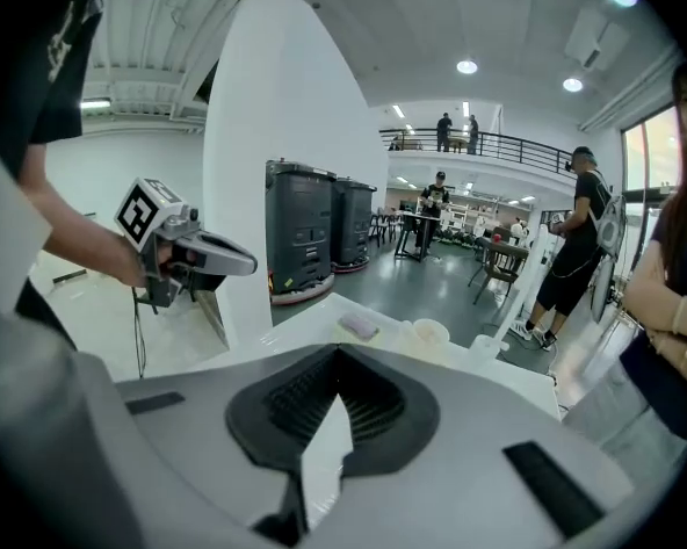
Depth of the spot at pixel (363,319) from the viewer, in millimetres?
504
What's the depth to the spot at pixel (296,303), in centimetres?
137.8
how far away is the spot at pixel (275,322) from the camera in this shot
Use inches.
45.8
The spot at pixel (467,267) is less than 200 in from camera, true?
Yes.
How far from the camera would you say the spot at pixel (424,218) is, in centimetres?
243.7
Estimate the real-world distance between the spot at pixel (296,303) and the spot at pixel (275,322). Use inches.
10.0
